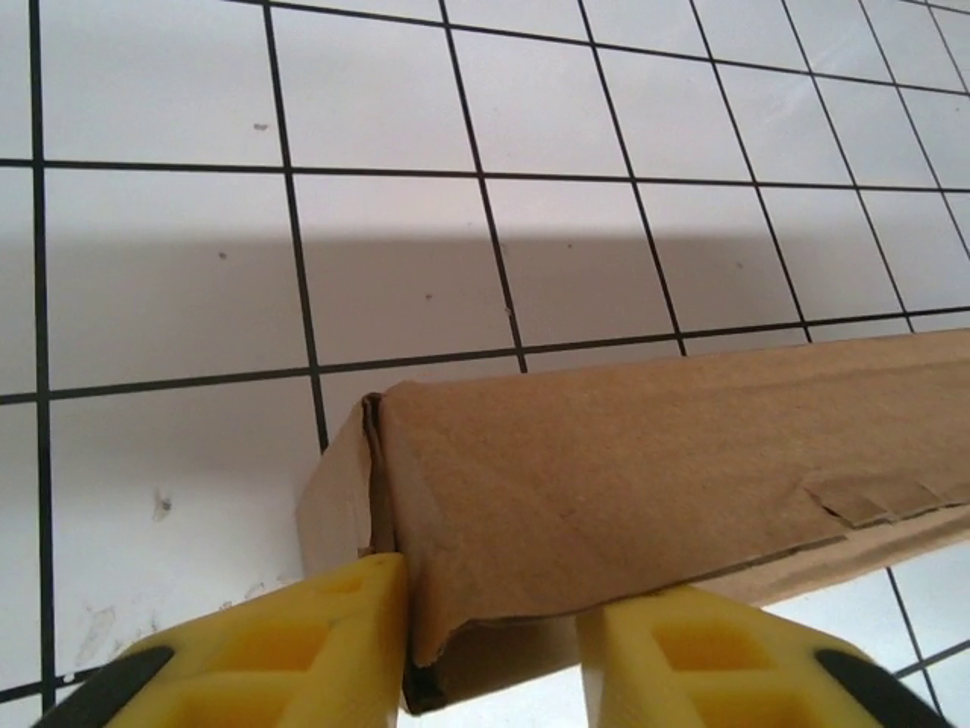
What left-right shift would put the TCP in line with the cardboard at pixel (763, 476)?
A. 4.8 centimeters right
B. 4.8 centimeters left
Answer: A
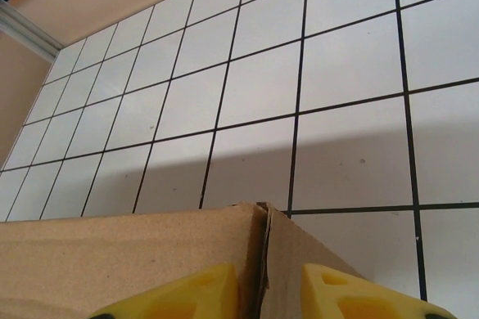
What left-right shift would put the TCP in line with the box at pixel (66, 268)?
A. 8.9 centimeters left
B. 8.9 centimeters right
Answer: A
